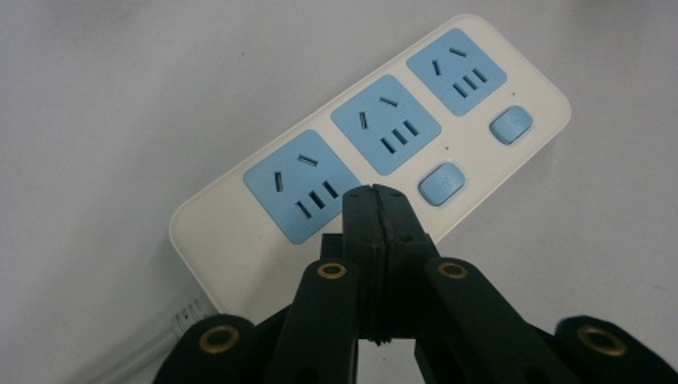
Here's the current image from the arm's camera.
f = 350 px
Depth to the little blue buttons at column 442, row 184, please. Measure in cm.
13.4 cm
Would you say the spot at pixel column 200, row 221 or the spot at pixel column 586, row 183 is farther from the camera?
The spot at pixel column 586, row 183
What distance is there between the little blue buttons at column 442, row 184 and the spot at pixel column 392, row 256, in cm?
6.7 cm
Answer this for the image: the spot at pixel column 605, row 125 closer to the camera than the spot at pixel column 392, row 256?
No
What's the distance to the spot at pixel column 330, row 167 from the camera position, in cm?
13.4 cm
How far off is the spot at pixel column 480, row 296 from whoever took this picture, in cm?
6.2 cm
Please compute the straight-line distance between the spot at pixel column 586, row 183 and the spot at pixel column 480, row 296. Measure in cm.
15.0 cm
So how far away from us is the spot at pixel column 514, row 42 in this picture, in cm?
19.4 cm
